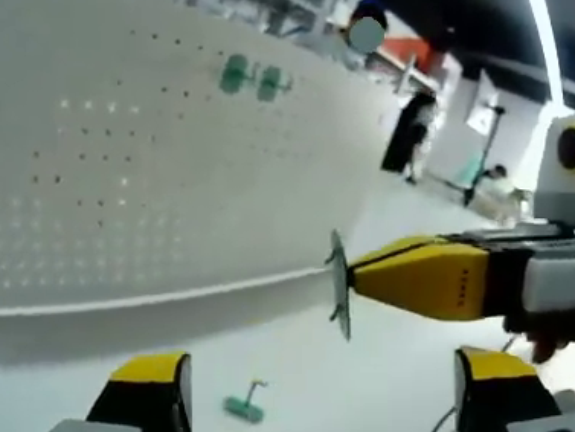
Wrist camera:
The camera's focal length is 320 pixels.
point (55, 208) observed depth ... 280 mm
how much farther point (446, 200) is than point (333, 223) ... 1224 mm
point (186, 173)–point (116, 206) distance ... 92 mm
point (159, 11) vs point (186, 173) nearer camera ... point (159, 11)
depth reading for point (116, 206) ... 327 mm
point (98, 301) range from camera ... 363 mm
